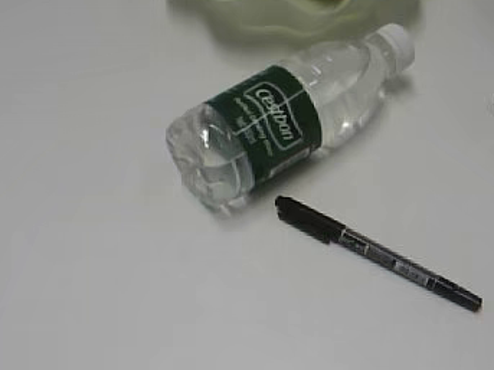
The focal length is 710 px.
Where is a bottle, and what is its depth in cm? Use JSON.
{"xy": [307, 105], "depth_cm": 42.7}
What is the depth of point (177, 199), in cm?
44.9
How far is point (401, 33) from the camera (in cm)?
47.2
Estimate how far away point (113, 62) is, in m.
0.52
